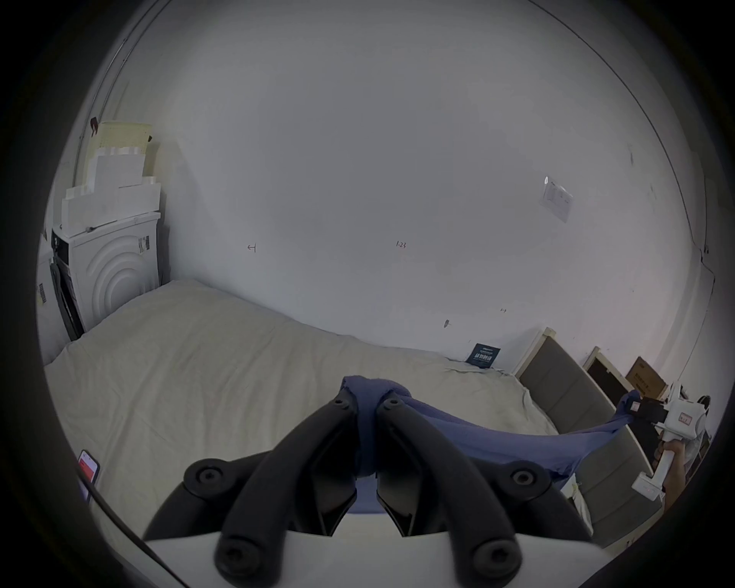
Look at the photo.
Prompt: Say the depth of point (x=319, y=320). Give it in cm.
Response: 101.1

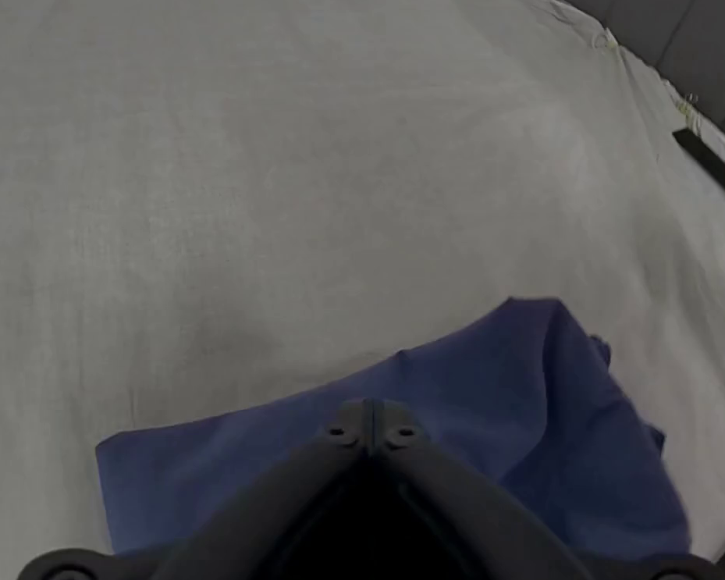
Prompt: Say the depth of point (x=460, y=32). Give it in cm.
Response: 51.9

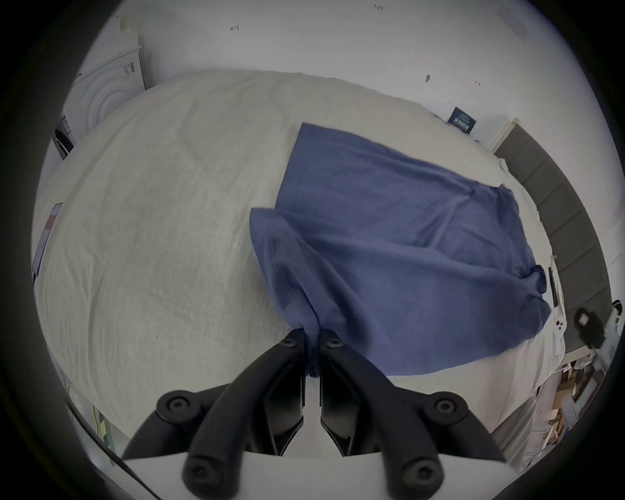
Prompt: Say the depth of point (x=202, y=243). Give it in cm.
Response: 15.4

